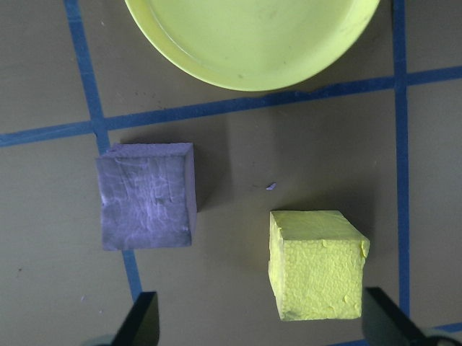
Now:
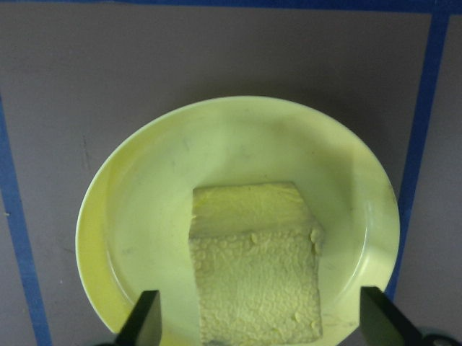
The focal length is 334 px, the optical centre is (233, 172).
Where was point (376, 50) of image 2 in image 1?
out of view
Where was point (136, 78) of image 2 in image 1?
out of view
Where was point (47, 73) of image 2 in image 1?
out of view
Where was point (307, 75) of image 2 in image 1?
out of view
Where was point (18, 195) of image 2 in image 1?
out of view
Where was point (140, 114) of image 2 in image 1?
out of view
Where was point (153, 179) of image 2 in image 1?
out of view
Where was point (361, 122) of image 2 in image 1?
out of view
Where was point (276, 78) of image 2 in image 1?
out of view
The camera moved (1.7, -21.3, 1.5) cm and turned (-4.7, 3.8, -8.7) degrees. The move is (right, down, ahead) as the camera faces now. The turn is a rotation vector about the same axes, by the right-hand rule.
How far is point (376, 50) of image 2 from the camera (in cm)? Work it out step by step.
Same point in image 1: out of view, so can't triangulate
Depth: about 17.8 cm
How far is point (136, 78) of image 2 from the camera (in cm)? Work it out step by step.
Same point in image 1: out of view, so can't triangulate
Depth: about 17.4 cm
